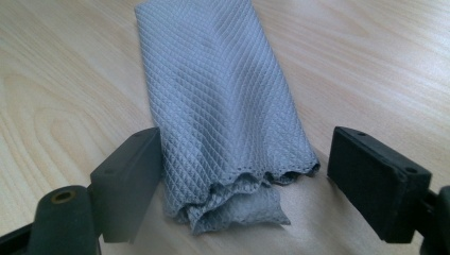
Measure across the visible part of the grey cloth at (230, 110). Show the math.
Actual size ≈ 6.6 cm
Edges: (155, 121), (292, 101)
Size in the image = sqrt((292 - 155)^2 + (121 - 101)^2) = 138 px
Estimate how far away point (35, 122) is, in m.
0.119
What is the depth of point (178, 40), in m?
0.125
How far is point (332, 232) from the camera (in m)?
0.092
